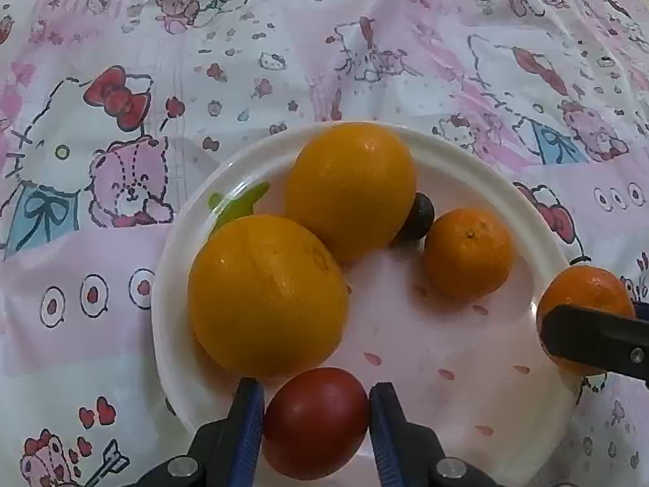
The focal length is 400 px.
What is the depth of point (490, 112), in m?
0.23
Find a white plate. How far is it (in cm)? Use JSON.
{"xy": [440, 143], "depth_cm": 20.1}
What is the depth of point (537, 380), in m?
0.17
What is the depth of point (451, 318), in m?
0.19
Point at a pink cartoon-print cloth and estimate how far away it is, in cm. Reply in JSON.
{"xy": [65, 291], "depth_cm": 15.3}
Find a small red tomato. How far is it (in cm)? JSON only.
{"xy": [316, 426], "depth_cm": 11.1}
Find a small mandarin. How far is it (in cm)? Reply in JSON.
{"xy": [468, 250], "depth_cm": 17.0}
